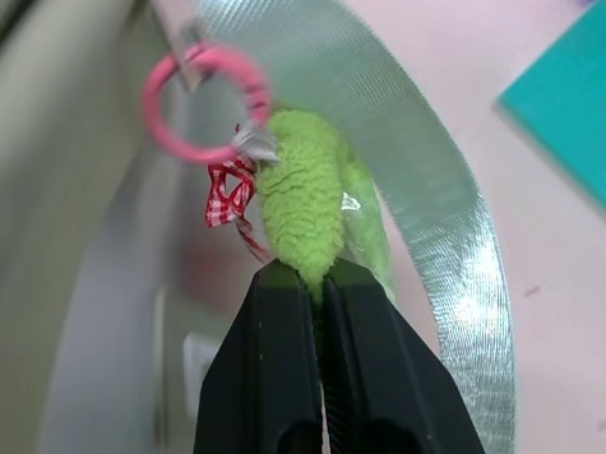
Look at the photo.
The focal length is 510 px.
- What's the z-distance of the spot at column 281, row 237 from the camera, in cm? Number only.
= 9.0
- Pick the farther one: the green plush keychain seen at column 303, row 212 or the spot at column 322, row 102.
= spot at column 322, row 102
- Can you tell if the spot at column 258, row 364 is more than 11 cm away from the camera?
= No.
- Depth reading at the spot at column 271, row 296, in cm? Number only.
= 8.0
- Tell me: the spot at column 374, row 97 or the spot at column 402, row 440, which is nearer the camera?
= spot at column 402, row 440
- So how far is the green plush keychain seen at column 303, row 212 from the spot at column 258, row 364, in cm? Number only.
= 3.2
- What distance is there between the spot at column 402, row 440 and the spot at column 322, row 102, in cm? Number only.
= 7.5
